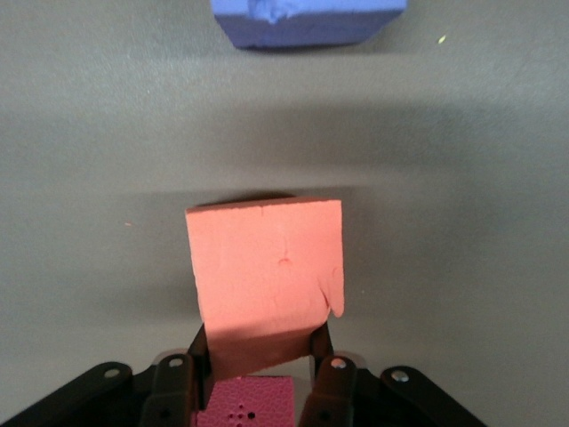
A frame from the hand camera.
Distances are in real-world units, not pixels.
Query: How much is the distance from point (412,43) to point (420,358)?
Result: ~18.4 cm
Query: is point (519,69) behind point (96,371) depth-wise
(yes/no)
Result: yes
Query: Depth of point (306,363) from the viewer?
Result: ~21.8 cm
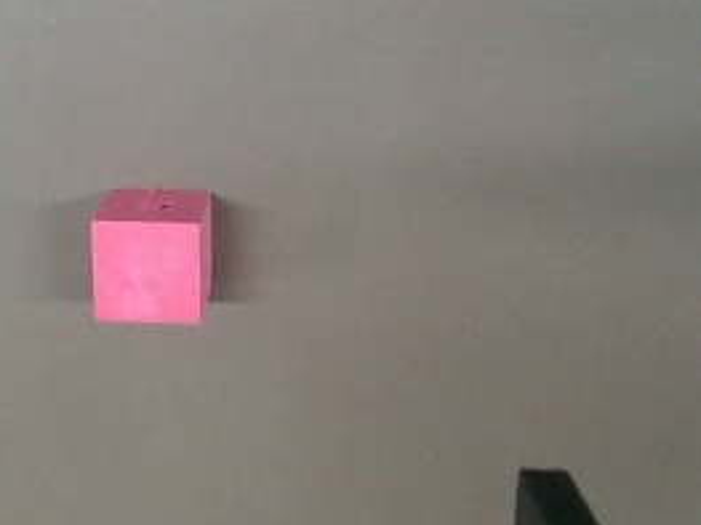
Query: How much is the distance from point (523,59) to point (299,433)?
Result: ~27.0 cm
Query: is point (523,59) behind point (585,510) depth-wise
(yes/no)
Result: yes
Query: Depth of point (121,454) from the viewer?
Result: ~67.1 cm
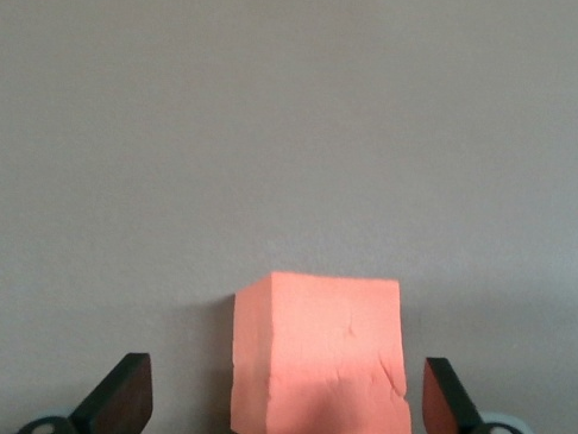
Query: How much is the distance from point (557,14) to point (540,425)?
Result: ~33.3 cm
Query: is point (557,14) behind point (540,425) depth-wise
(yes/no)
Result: yes
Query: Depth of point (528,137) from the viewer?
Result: ~32.2 cm
